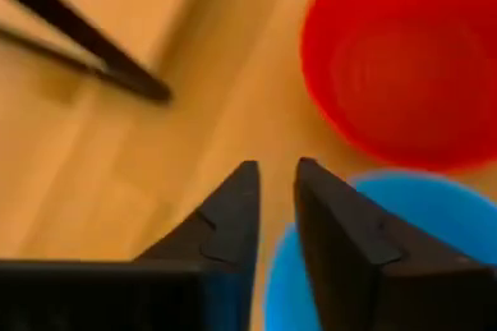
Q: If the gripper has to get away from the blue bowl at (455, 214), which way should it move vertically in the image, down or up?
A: Up.
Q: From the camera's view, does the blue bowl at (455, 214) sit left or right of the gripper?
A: Right.
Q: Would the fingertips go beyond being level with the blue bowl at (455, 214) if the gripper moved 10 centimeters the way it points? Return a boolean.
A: True
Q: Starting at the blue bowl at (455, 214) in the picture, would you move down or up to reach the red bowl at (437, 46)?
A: Up.
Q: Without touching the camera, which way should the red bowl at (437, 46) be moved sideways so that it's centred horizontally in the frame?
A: Left.
